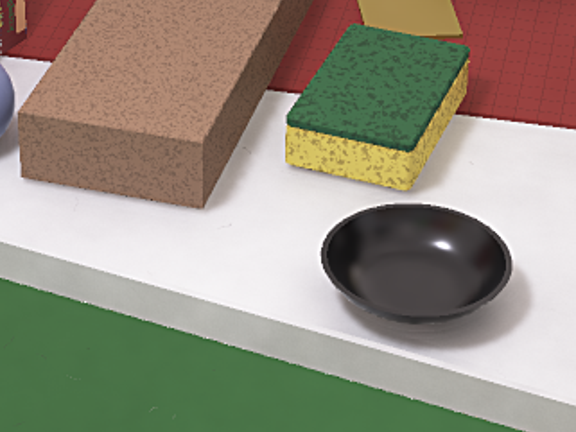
At what distance from the camera does the point at <424, 13> appear, in inches? Digits only.
49.0
At what distance from the camera does the box seen at <171, 58> appear, in inches? Digits only.
44.1
So how far away from us is the point at <399, 214> in this picture, in inches? Digits only.
41.5
Any idea how far the point at <117, 65> is from the box seen at <171, 58>, in inches? Digits only.
1.2
which one is more distant the point at <445, 257> or the point at <395, 402>
point at <395, 402>
